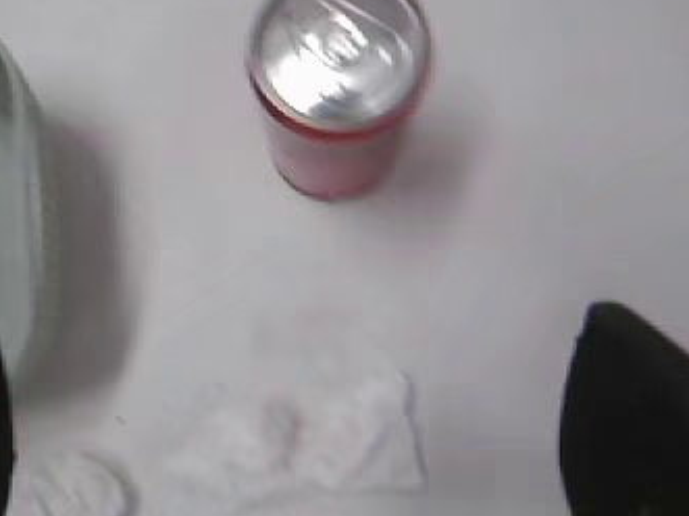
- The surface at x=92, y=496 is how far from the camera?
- The camera is 41.8 cm from the surface at x=92, y=496.
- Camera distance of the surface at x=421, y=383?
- Estimated at 43.4 cm.
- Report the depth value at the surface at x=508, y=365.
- It's 43.5 cm away.
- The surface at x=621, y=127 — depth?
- The surface at x=621, y=127 sits about 44.4 cm away.
